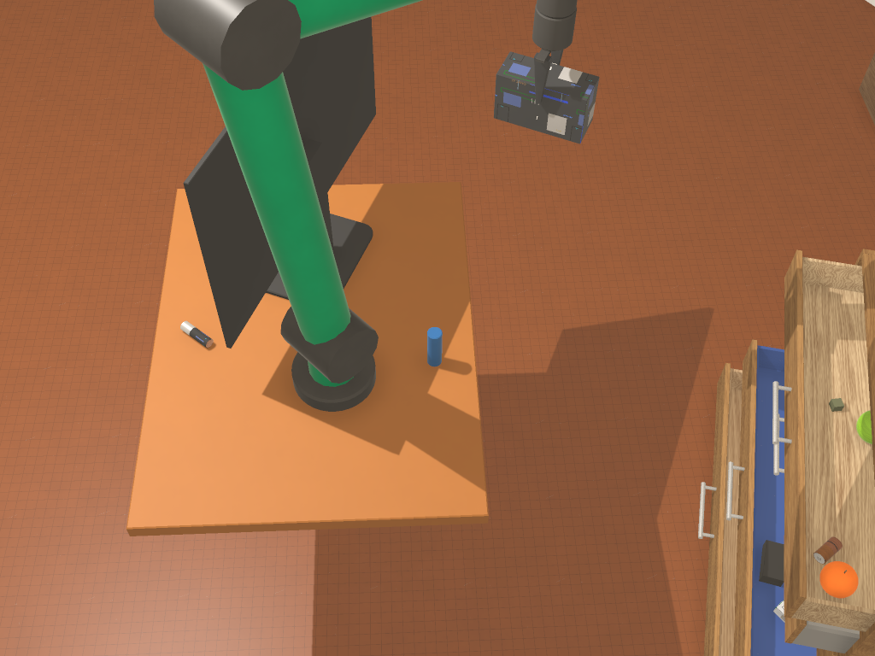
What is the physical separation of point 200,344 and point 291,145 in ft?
2.16

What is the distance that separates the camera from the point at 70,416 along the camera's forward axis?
101.28 inches

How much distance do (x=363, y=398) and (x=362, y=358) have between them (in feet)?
0.30

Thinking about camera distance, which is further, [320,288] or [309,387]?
[309,387]

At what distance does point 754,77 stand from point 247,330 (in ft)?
7.39

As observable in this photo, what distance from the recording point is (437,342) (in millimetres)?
1730

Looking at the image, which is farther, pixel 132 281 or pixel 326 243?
pixel 132 281

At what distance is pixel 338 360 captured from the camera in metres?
1.62

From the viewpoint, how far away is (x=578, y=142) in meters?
1.73

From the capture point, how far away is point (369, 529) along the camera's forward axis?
2.40m

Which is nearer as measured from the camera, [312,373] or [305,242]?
[305,242]

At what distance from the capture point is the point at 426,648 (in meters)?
2.23

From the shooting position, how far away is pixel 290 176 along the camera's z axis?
1.28m

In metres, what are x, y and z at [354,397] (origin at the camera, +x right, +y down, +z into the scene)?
(-0.140, 0.117, 1.711)

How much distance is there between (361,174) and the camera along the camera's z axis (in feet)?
10.16

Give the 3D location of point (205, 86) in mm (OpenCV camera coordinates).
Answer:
(-758, -788, 3333)

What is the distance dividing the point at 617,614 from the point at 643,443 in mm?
454

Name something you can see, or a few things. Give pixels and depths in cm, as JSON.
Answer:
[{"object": "box", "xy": [557, 102], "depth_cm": 167.8}, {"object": "cylinder", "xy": [434, 346], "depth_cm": 173.7}]
